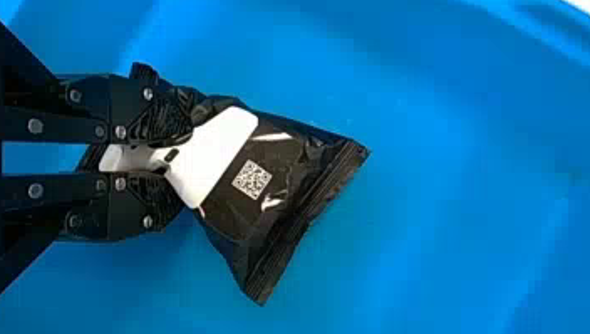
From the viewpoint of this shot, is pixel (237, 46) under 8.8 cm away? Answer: no
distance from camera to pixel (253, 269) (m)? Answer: I'd estimate 0.160 m.
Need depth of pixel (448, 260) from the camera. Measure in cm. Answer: The depth is 20.2 cm.
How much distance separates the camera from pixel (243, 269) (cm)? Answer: 15.9 cm or so.
